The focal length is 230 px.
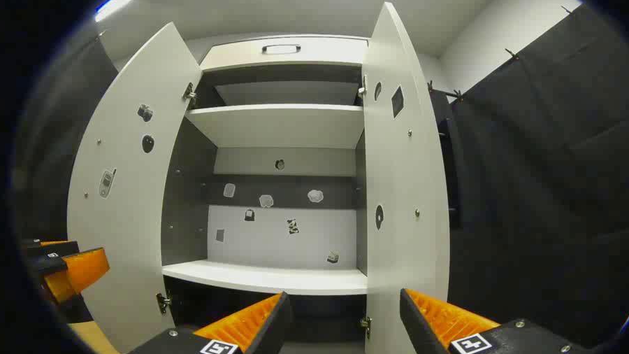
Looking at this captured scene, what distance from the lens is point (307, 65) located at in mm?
578

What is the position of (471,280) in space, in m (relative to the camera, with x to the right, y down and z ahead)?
(0.732, 0.559, 0.760)

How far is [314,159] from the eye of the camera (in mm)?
818

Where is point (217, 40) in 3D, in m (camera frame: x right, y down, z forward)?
(-0.910, -1.375, 1.513)

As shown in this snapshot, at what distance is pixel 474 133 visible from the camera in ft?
3.104

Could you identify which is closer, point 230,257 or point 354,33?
point 230,257

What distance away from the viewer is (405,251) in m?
0.245

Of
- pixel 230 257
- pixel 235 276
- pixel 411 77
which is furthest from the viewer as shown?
pixel 230 257

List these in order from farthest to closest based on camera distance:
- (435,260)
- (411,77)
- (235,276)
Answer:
(235,276) → (411,77) → (435,260)

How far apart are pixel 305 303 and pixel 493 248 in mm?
840

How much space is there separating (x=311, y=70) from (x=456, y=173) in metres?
0.826

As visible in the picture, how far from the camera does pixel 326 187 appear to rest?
2.605 feet

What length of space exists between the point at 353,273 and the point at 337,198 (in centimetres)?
30.6

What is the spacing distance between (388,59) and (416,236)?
0.326m

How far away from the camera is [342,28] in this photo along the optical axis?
5.084ft

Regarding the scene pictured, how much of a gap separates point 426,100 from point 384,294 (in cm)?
32.4

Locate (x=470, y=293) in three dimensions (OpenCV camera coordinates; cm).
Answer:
(71.9, 62.5, 73.1)

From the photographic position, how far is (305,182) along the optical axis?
79.7 centimetres

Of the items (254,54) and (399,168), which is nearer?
(399,168)

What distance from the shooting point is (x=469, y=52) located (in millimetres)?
1251

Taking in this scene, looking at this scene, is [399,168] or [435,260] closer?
[435,260]

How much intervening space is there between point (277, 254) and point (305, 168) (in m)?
0.361

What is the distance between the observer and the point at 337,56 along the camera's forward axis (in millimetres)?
568
